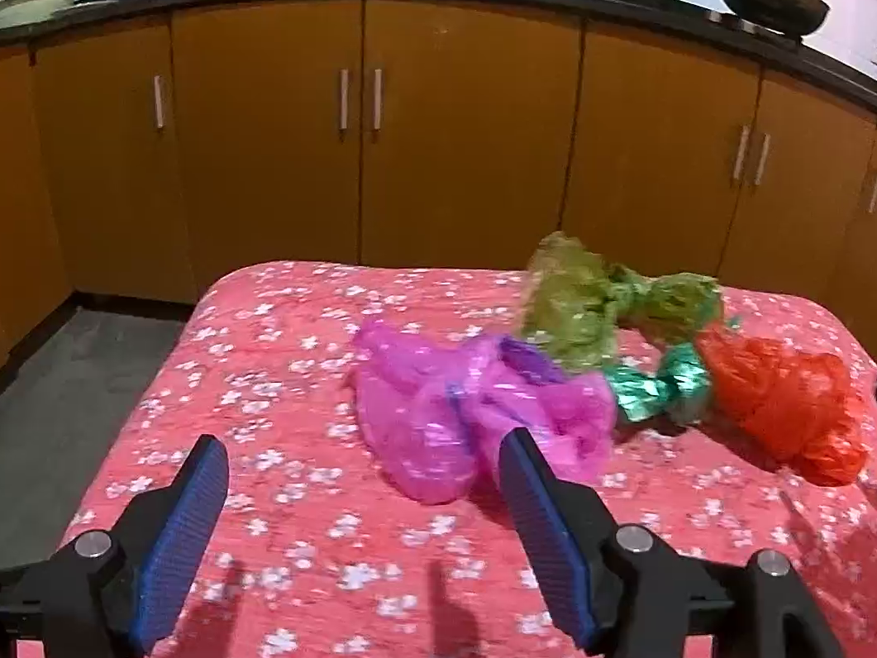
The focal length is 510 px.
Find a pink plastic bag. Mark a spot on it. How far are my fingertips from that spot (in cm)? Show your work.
Where the fingertips would meet: at (365, 442), depth: about 13.1 cm
Pink plastic bag: at (438, 412), depth: about 19.5 cm
Forward = object depth - fingertip depth = 19.5 - 13.1 = 6.4 cm
Right of the fingertips: about 2.8 cm
Down from the fingertips: about 0.5 cm
Straight-line distance = sqrt(forward^2 + right^2 + down^2) = sqrt(6.4^2 + 2.8^2 + 0.5^2) = 7.0 cm
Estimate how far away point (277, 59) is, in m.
0.831
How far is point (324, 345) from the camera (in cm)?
29.3
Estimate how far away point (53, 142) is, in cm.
97.8
